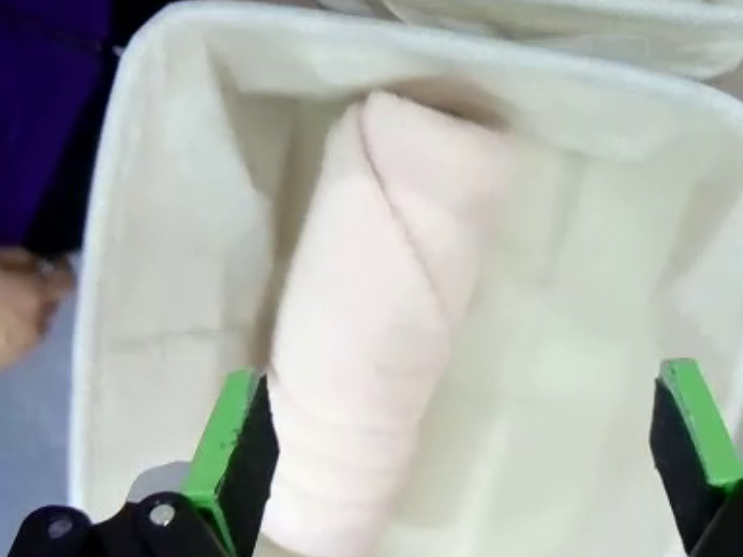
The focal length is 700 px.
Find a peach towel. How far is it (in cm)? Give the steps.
Pixel: (386, 318)
Endpoints: (279, 301), (448, 358)
Apparent span = sqrt((448 - 279)^2 + (358 - 301)^2) = 178 px
Real span: about 7.5 cm
Distance from the camera = focal length * real span / apparent span = 700 * 7.5 / 178 = 29.5 cm
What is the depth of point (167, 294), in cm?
26.8
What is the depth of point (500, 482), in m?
0.34
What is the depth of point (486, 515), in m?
0.34
